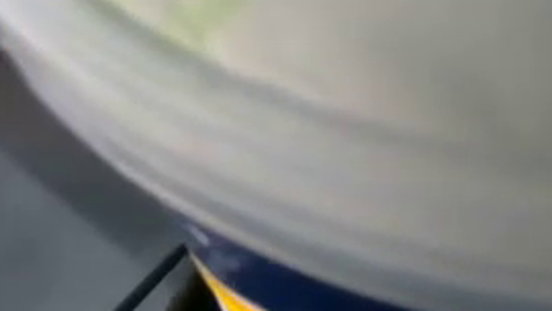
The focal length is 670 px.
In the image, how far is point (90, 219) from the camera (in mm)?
267

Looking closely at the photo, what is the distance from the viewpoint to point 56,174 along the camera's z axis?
11.08 inches

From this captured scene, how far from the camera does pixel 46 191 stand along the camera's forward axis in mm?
278

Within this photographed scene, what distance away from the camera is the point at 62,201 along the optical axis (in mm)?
274

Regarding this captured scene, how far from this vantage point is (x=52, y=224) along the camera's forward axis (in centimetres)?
27.0

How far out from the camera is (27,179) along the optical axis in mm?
283

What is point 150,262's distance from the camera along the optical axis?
9.98 inches
